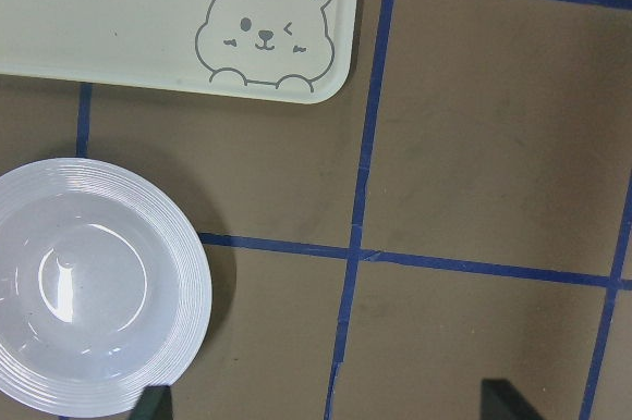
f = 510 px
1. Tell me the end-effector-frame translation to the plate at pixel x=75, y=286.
The TCP reaches the plate at pixel x=75, y=286 after a tool-frame translation of 7.8in left, 1.6in down and 11.1in forward.
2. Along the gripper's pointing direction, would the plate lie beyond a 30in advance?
no
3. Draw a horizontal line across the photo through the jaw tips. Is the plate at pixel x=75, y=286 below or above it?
In the photo, the plate at pixel x=75, y=286 is above the jaw tips.
